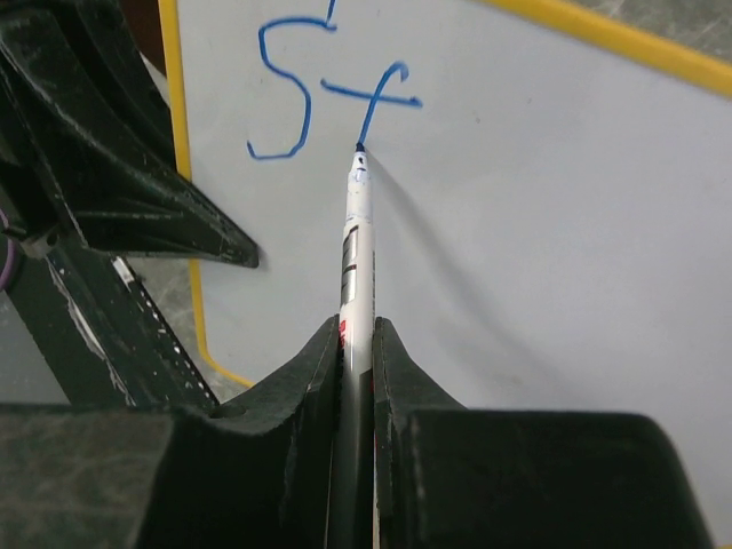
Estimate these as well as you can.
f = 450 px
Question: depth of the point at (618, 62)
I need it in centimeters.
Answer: 12.5 cm

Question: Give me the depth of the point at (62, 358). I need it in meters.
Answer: 0.414 m

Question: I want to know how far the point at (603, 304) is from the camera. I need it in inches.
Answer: 7.1 in

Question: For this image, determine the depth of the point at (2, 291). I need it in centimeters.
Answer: 43.7 cm

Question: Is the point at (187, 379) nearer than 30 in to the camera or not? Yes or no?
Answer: Yes

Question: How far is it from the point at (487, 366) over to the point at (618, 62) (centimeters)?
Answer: 14.7 cm

